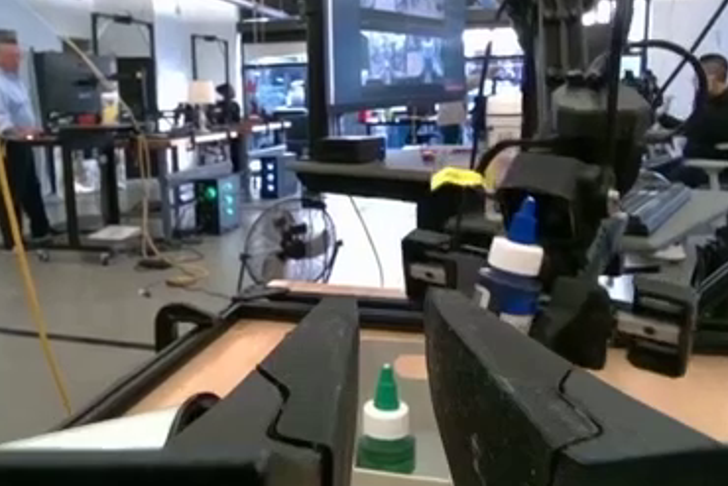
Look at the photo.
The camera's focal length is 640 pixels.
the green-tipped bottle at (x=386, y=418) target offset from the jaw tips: right 2.0 centimetres, down 17.2 centimetres, forward 18.2 centimetres
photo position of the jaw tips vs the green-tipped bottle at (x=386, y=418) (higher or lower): higher
